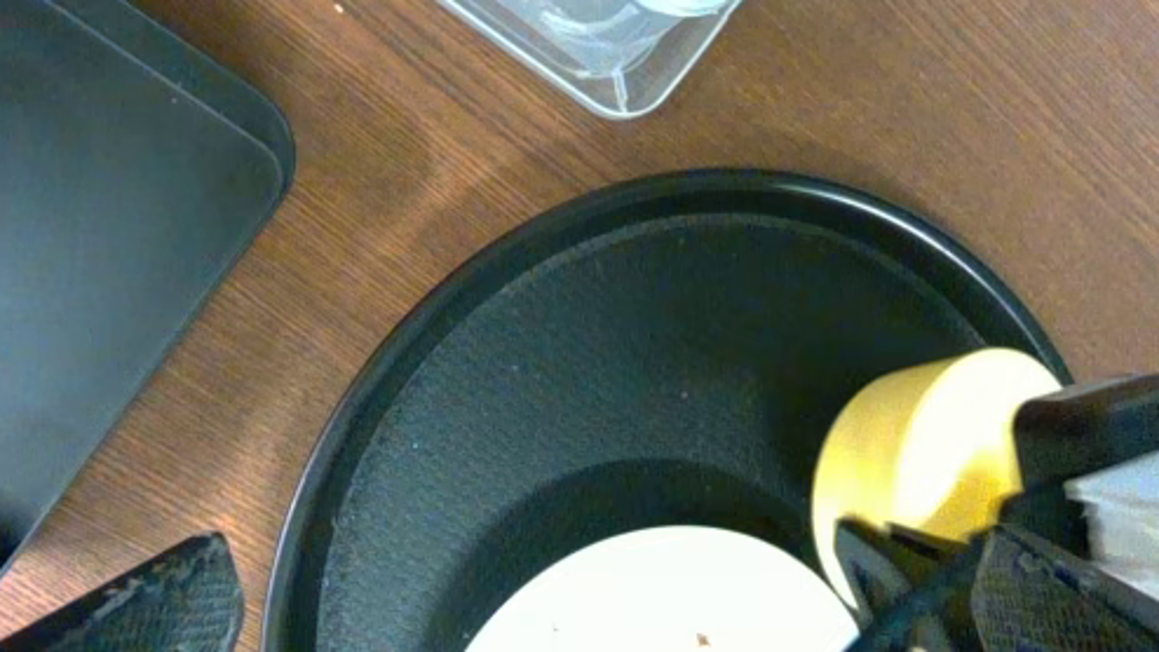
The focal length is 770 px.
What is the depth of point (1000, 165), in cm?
36.4
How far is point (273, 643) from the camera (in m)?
0.261
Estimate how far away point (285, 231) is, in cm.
27.9
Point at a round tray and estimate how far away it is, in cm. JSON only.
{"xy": [599, 397], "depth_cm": 30.6}
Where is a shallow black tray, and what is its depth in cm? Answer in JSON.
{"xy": [78, 158], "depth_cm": 25.9}
